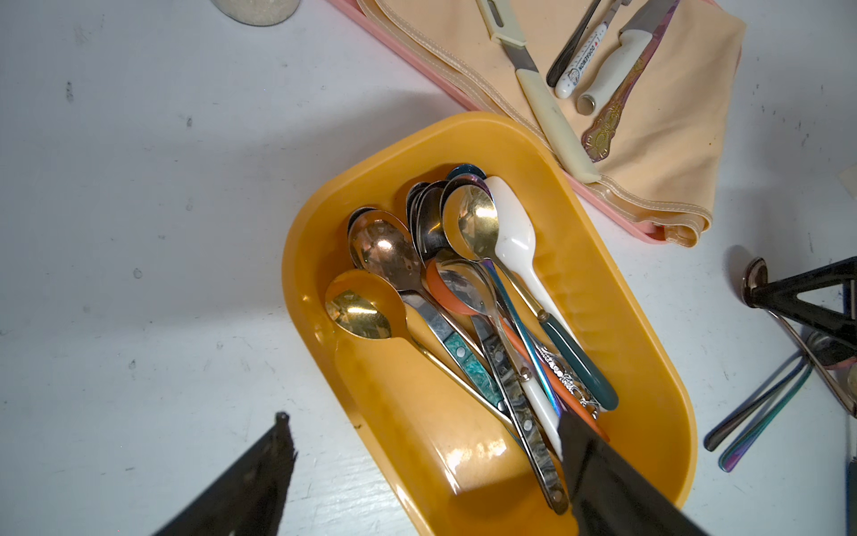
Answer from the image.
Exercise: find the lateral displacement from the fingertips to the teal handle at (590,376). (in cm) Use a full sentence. To line the gripper up with the teal handle at (590,376), it needs to move 11.8 centimetres right.
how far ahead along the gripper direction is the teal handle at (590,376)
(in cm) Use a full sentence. Moving straight along its axis, the tool tip reaches the level of the teal handle at (590,376) after 9.5 centimetres.
